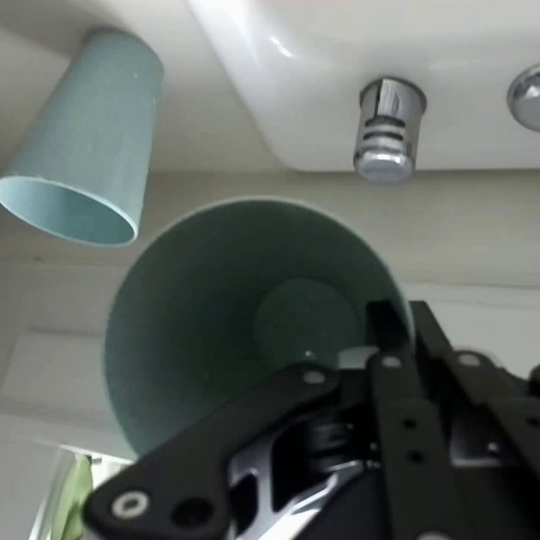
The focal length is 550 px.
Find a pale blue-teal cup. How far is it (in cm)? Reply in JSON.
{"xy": [68, 186], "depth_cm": 31.3}
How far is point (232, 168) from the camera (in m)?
0.50
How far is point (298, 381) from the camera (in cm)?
11.7
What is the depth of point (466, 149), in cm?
40.6
